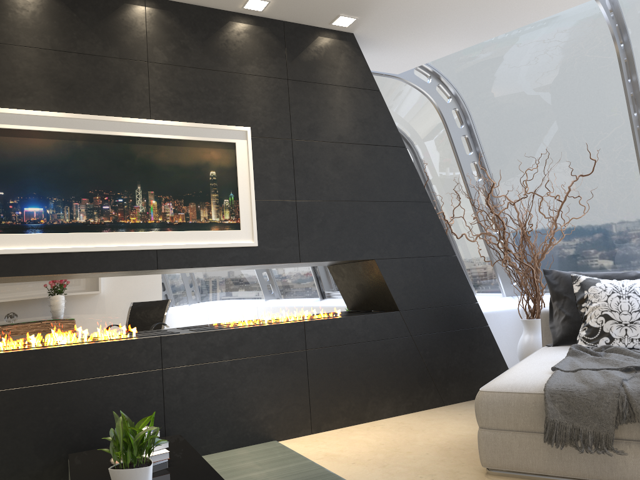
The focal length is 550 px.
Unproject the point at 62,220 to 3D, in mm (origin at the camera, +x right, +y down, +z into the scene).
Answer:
(-1462, -108, 3144)

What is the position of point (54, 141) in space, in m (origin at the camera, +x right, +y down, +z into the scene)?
(-1.52, -0.56, 3.17)

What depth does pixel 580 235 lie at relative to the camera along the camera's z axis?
554cm

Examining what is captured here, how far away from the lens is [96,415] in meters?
3.13

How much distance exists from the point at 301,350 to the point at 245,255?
0.75m

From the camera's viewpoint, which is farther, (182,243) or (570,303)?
(570,303)

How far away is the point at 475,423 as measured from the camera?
12.2ft

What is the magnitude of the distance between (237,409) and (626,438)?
2.17 metres

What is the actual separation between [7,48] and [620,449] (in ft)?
12.2

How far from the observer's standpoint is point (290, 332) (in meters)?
3.74

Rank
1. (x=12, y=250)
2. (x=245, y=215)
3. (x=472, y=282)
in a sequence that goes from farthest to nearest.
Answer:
(x=472, y=282)
(x=245, y=215)
(x=12, y=250)

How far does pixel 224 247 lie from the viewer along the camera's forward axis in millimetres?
3562

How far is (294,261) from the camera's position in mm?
3809

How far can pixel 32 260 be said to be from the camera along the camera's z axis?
120 inches

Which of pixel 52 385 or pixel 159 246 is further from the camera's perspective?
pixel 159 246

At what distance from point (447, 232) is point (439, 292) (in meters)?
1.45

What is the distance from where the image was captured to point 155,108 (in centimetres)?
347

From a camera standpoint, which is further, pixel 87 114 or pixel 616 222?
pixel 616 222

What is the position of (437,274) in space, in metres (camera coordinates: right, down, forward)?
(0.93, 0.27, 4.38)

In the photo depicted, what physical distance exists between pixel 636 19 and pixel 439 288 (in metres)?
2.82

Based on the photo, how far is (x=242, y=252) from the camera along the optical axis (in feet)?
11.9

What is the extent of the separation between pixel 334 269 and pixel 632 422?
2415 mm

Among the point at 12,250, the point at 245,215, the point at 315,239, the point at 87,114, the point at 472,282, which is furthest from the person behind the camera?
the point at 472,282
